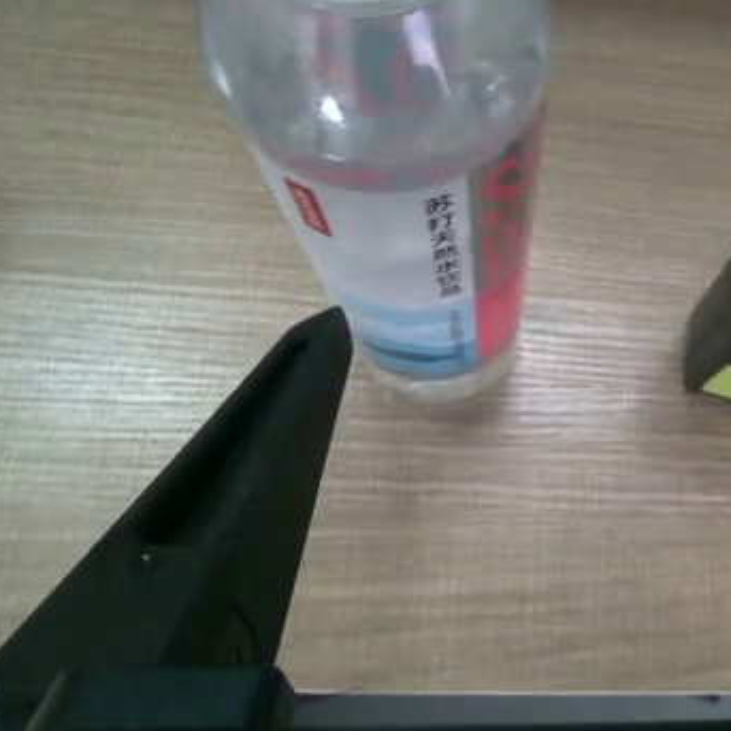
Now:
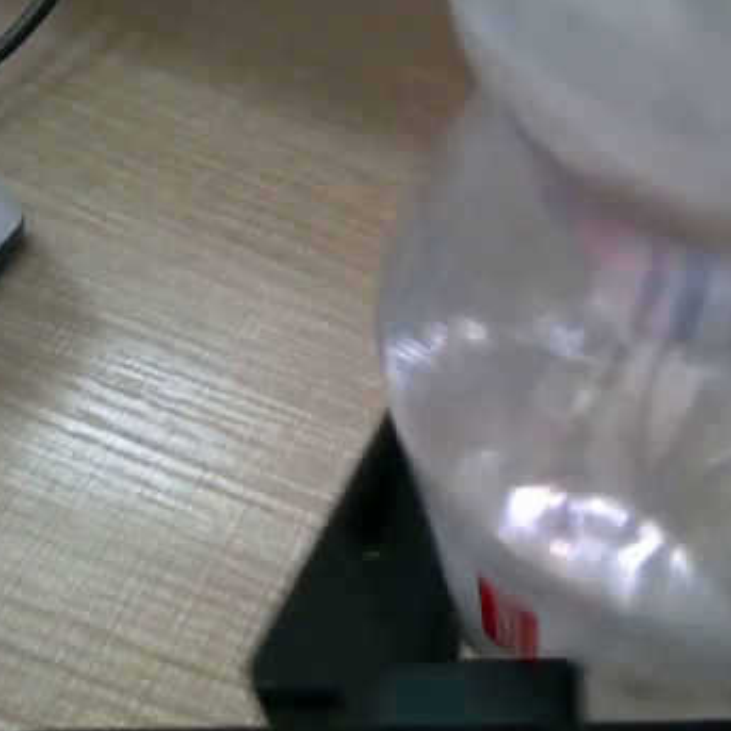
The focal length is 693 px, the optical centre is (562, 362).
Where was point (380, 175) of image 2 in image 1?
[185, 21]
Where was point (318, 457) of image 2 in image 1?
[209, 250]
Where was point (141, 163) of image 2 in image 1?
out of view
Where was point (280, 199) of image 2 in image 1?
[108, 64]
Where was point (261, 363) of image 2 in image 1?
[141, 196]
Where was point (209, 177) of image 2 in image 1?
[43, 63]
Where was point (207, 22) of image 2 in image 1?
out of view
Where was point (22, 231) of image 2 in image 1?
out of view
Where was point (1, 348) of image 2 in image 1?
out of view
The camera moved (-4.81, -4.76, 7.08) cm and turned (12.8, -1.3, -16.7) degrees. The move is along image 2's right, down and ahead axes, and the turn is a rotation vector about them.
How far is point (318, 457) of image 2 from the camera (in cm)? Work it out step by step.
Match in image 1: (209, 250)
Lens distortion: small
Without the rotation = (209, 250) rotated by (-12.8, 1.3, 16.7) degrees = (260, 313)
Shift in y = 313 - 457 = -144 px
Pixels from centre = 313 - 362 = -49 px
Depth = (focal length × move down - pixels from centre × move ahead) / shift = (693 × (-4.76) - (-49) × 7.08) / (-144) = (-3298.68 - (-346.92)) / (-144) = -2951.76 / (-144) = 20.5 cm
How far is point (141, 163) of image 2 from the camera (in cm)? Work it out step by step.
Match in image 1: out of view, so can't triangulate
Depth ≈ 23.7 cm
